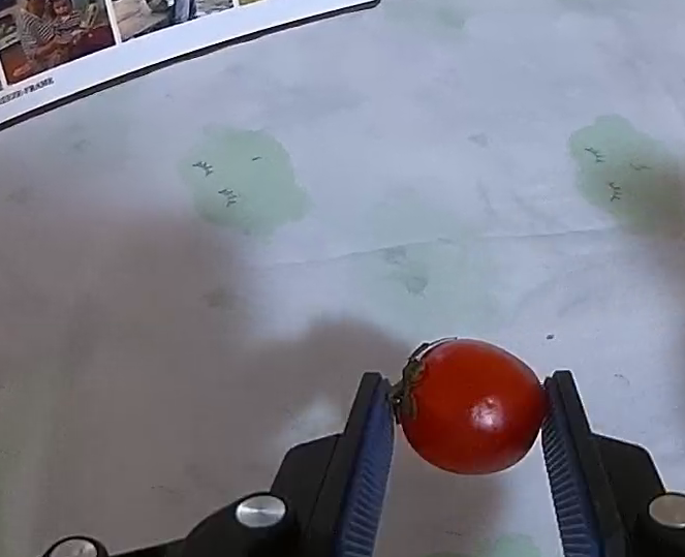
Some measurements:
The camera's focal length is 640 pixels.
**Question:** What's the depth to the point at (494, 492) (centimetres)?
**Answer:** 15.6 centimetres.

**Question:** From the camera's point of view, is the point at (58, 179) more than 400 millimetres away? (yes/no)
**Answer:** No.

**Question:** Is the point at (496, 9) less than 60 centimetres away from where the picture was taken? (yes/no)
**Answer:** Yes.

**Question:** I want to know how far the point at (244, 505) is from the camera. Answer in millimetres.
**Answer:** 84 millimetres.

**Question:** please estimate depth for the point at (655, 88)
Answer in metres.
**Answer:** 0.267 metres.

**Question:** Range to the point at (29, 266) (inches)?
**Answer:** 8.9 inches.

